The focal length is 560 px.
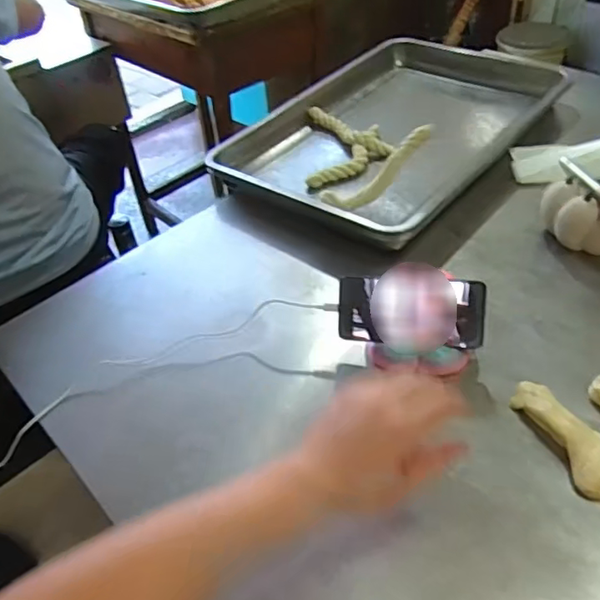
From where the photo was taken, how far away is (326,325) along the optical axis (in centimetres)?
75.7

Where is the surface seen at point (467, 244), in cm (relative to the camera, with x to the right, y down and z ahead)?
(24.6, -8.2, 83.0)

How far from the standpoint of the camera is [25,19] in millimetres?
1021

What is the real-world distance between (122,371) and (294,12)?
40.97 inches

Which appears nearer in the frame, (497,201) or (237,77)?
(497,201)

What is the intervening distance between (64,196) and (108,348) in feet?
1.45

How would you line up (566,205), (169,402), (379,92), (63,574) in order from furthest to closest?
(379,92), (566,205), (169,402), (63,574)

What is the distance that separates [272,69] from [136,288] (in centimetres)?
84.8

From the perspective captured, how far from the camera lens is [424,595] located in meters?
0.48

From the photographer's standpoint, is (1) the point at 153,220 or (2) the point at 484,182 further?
(1) the point at 153,220

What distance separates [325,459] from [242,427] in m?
0.28

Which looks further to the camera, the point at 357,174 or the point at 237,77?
the point at 237,77

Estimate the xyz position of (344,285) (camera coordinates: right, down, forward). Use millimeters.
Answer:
(52, -17, 664)

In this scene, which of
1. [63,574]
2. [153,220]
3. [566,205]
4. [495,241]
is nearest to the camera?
[63,574]

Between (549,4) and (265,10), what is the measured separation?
5.107 ft

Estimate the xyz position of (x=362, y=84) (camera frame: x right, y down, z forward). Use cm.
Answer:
(13.4, -46.2, 120.0)

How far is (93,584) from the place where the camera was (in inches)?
14.51

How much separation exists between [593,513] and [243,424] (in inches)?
14.96

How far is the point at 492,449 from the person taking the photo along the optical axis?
57.1cm

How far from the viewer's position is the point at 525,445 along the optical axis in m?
0.57

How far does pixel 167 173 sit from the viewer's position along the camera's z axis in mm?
2636

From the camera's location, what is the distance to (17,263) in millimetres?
997

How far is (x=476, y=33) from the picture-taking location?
2569 millimetres
